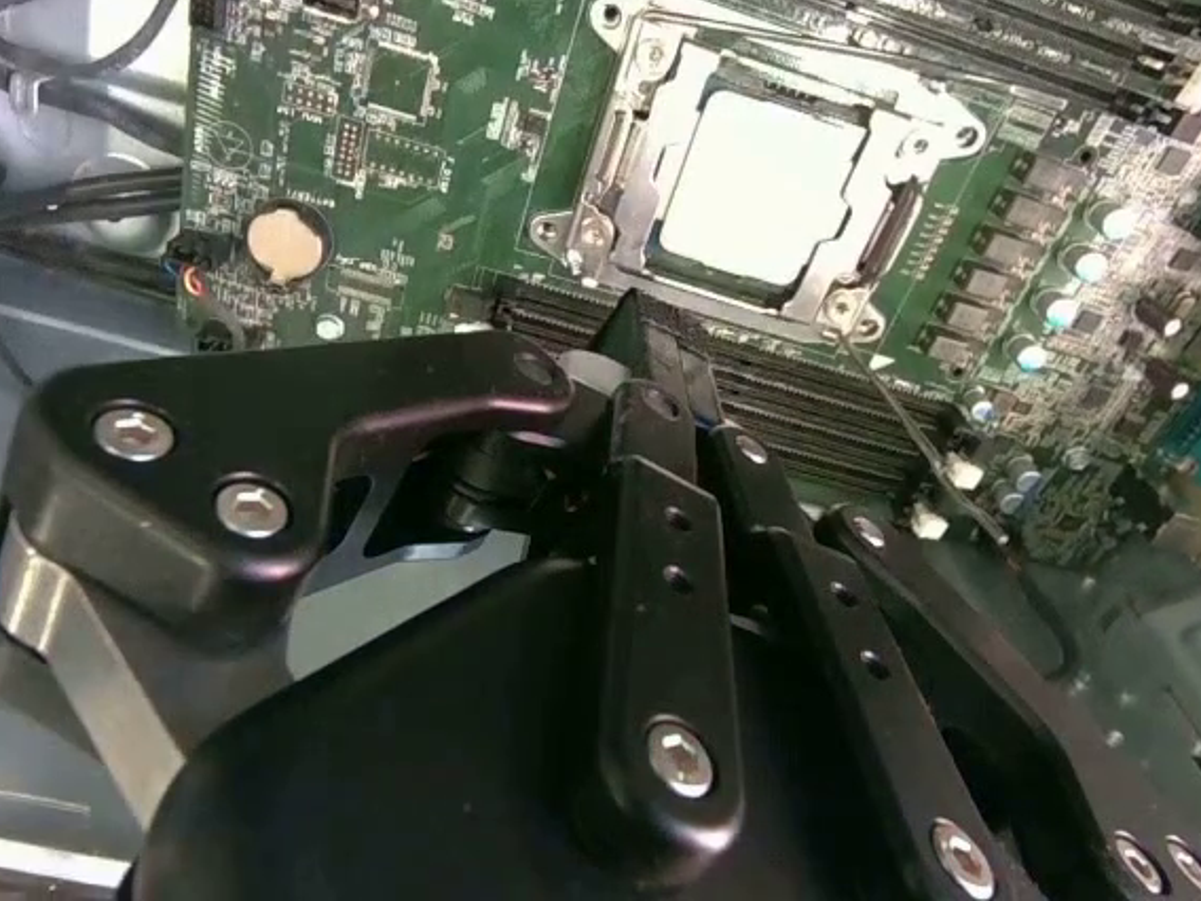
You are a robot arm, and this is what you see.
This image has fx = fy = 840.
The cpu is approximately four centimetres in width.
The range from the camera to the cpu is twenty-one centimetres.
